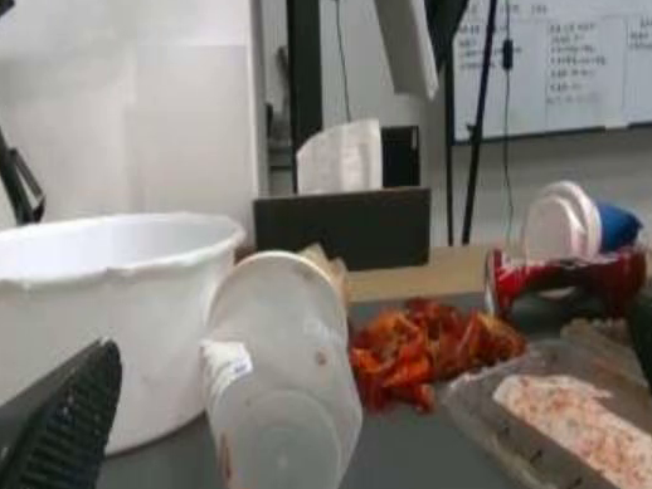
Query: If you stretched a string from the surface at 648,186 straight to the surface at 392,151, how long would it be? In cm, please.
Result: It comes to 135 cm.
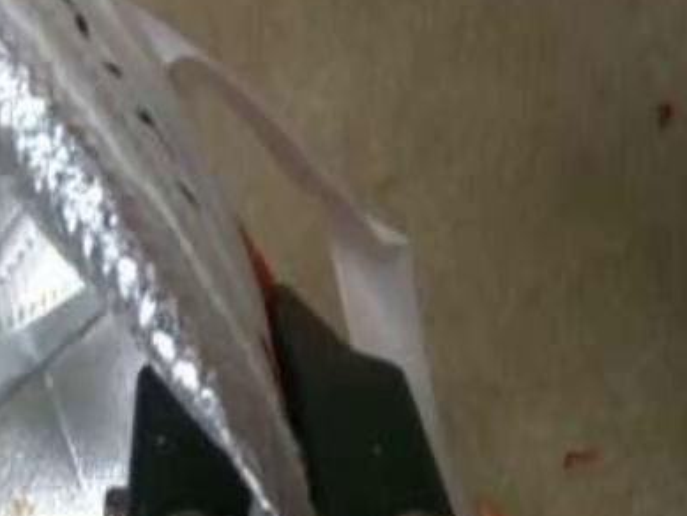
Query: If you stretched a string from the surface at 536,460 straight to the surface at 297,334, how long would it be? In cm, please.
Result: It comes to 53 cm.
